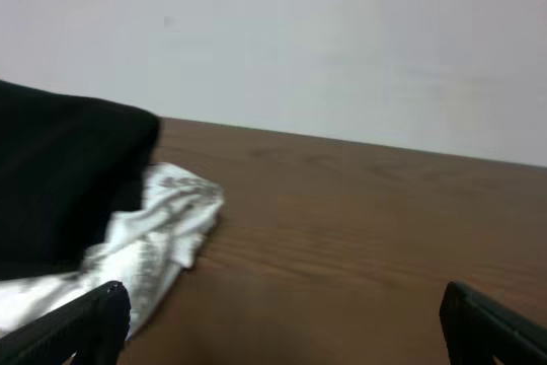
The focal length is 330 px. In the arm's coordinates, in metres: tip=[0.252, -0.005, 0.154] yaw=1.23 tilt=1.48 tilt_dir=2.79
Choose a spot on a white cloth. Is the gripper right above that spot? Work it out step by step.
White cloth: pixel (161, 228)
Going straight down, the gripper lands: below the image
Error right in the image ≈ -0.080 m
Error up in the image ≈ 0.135 m
Image right, in the arm's axes = (cos(yaw), sin(yaw)) = (cos(1.23), sin(1.23)) = (0.334, 0.942)
Image up, in the arm's axes = (-sin(yaw), cos(yaw)) = (-0.942, 0.334)
Move = error right · image right + error up · image up = -0.080 · (0.334, 0.942) + 0.135 · (-0.942, 0.334) = (-0.154, -0.030) m
Goal = tip + move = (0.252, -0.005) + (-0.154, -0.030) = (0.098, -0.035) m
Distance to move = √((-0.154)² + (-0.030)²) = 0.157 m
Lined up (within 0.02 m)? 0.157 ≥ 0.02, so no
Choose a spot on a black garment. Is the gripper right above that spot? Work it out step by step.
Black garment: pixel (40, 172)
Going straight down, the gripper lands: below the image
Error right in the image ≈ -0.137 m
Error up in the image ≈ 0.102 m
Image right, in the arm's axes = (cos(yaw), sin(yaw)) = (cos(1.23), sin(1.23)) = (0.334, 0.942)
Image up, in the arm's axes = (-sin(yaw), cos(yaw)) = (-0.942, 0.334)
Move = error right · image right + error up · image up = -0.137 · (0.334, 0.942) + 0.102 · (-0.942, 0.334) = (-0.142, -0.095) m
Goal = tip + move = (0.252, -0.005) + (-0.142, -0.095) = (0.110, -0.100) m
Distance to move = √((-0.142)² + (-0.095)²) = 0.171 m
Lined up (within 0.02 m)? 0.171 ≥ 0.02, so no
